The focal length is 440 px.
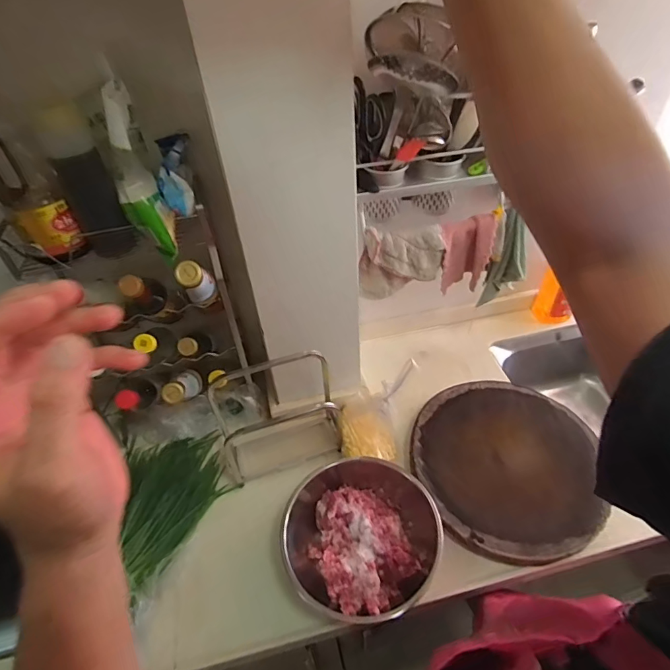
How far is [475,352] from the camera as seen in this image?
1.065 metres

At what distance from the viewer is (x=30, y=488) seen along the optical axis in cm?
19.5

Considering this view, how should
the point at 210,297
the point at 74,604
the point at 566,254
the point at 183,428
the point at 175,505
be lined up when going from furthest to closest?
the point at 183,428 > the point at 175,505 > the point at 210,297 > the point at 566,254 > the point at 74,604

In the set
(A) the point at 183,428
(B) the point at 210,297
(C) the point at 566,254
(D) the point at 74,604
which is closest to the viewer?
(D) the point at 74,604

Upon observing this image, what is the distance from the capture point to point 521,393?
92.3 centimetres

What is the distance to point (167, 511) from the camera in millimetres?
804

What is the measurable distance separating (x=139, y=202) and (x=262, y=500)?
0.591m

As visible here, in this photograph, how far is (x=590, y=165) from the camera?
25.9cm

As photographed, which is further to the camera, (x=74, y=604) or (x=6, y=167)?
(x=6, y=167)

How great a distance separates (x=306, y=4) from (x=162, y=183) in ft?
1.094

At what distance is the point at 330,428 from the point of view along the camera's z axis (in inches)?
36.82

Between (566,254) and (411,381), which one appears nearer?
(566,254)

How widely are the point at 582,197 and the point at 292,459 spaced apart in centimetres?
76.9

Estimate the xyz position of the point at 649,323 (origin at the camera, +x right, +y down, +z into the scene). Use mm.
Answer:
(201, -8, 275)

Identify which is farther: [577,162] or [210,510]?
[210,510]

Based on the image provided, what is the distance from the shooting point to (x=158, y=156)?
71.3 centimetres

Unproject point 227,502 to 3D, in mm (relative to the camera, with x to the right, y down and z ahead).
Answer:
(-208, 325, 851)

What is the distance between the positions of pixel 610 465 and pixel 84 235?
2.411ft

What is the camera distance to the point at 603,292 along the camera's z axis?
28.4cm

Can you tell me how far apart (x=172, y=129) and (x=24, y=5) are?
0.216 meters

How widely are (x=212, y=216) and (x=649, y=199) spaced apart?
701 millimetres

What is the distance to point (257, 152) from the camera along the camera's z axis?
0.582m

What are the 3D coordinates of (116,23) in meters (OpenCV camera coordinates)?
(-0.294, -0.419, 0.586)
